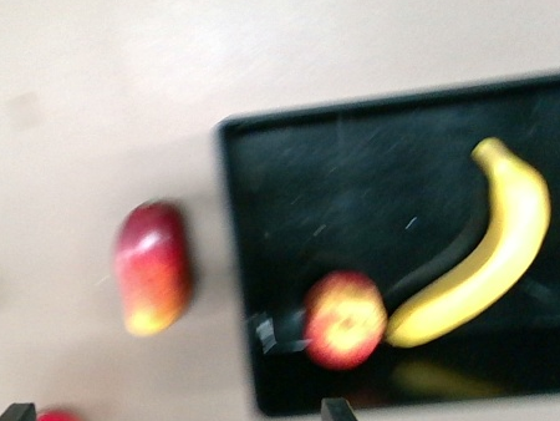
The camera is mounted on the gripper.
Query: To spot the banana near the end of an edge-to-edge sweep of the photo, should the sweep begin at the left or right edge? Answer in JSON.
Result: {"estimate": "left"}
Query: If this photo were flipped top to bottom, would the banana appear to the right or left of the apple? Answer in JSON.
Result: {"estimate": "right"}
